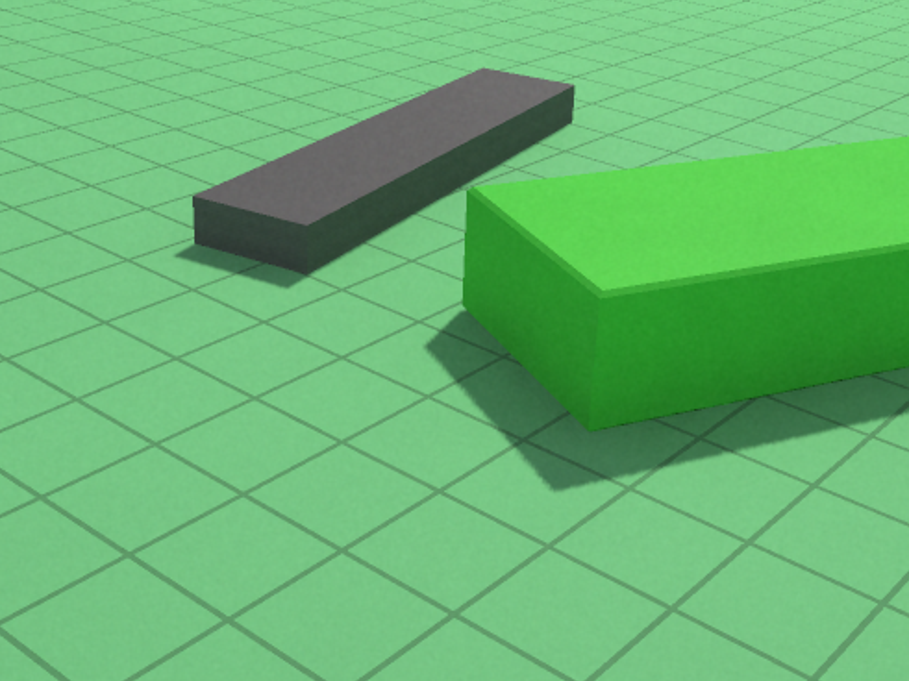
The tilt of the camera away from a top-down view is 63°.
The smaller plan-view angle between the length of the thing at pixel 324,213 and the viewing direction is 29°.
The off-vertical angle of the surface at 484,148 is 0°.
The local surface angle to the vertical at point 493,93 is 90°.
